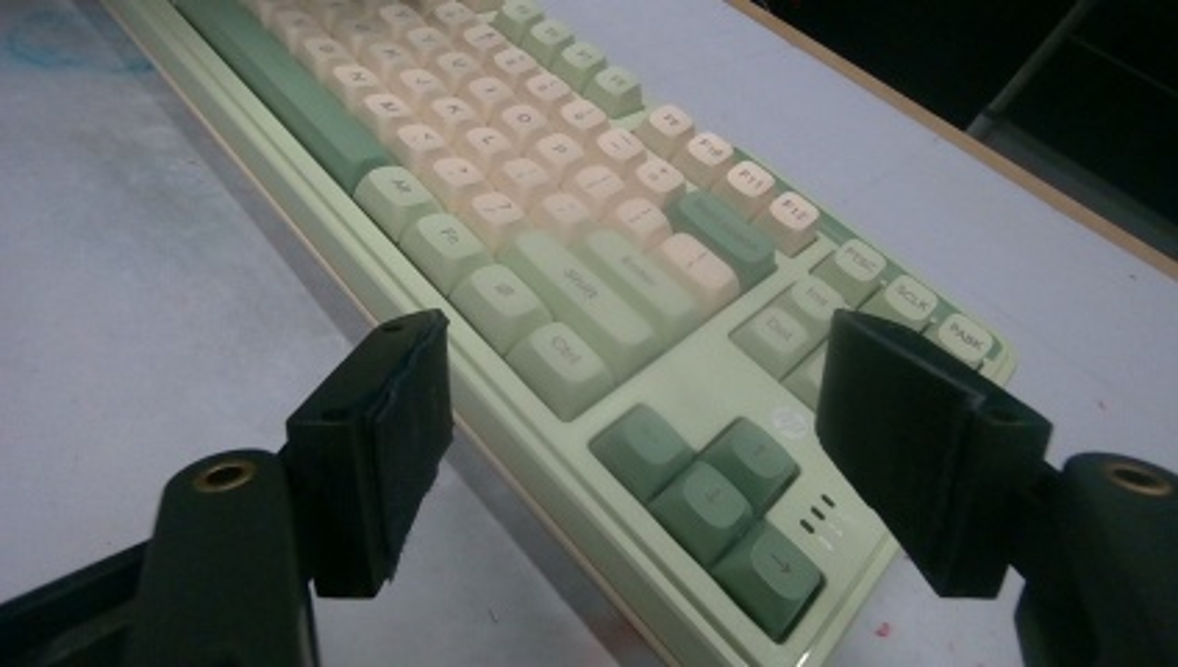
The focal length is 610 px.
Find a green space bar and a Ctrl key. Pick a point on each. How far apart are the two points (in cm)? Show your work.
Green space bar: at (312, 115), depth ≈ 18.3 cm
Ctrl key: at (554, 359), depth ≈ 14.6 cm
Gap in the image plane ≈ 10.5 cm
Depth gap = 18.3 − 14.6 = 3.7 cm
Distance = √(gap in the image plane² + depth gap²) = √(10.5² + 3.7²) = 11.1 cm
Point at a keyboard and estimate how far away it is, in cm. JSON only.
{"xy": [512, 195], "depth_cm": 18.6}
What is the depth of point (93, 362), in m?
0.144
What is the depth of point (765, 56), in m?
0.397
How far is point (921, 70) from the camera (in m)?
1.494
